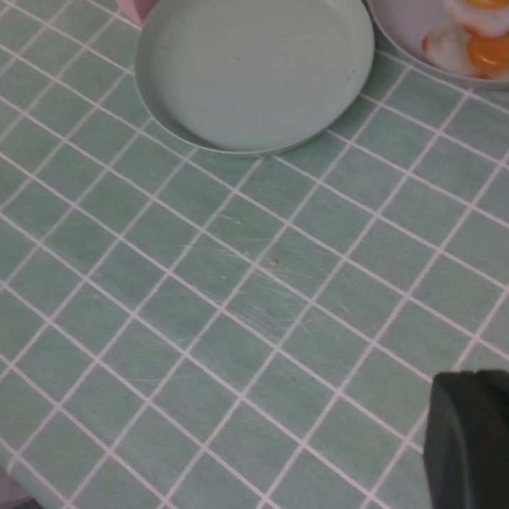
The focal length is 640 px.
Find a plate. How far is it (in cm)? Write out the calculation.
Pixel: (253, 66)
Endpoints: (136, 77), (366, 77)
Size in the image = 366 - 136 = 230 px
Real size ≈ 18.1 cm
Distance from the camera = focal length · real size / size in the image = 640 · 18.1 / 230 = 50.4 cm
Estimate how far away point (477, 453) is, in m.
0.09
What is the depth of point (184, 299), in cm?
45.5
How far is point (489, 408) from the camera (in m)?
0.10
